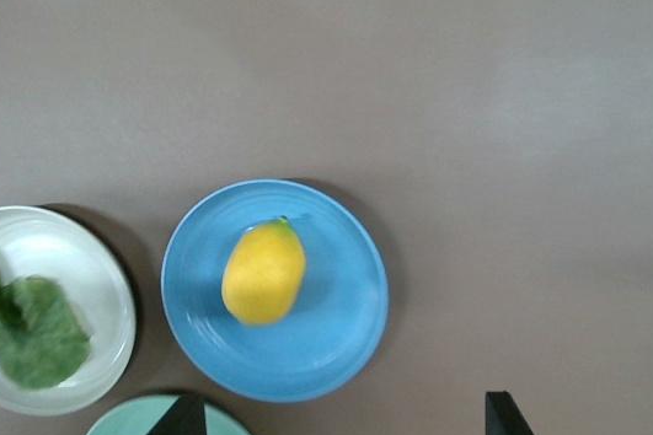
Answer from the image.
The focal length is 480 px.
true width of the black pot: not in this picture
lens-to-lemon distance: 36 cm
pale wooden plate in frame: no
